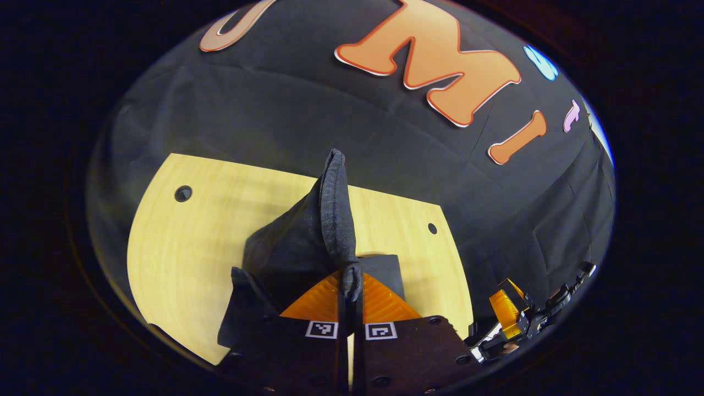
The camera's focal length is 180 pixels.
**Question:** Taking the spot at <314, 243> as the closer one, how much farther is the spot at <436, 229>? Answer in millimetres.
**Answer:** 585 mm

**Question:** Find the distance between the jeans located at <308, 242> and the camera. Answer in millimetres.
**Answer:** 134 mm

**Question:** the depth at the spot at <436, 152>? Answer in millimetres.
**Answer:** 438 mm

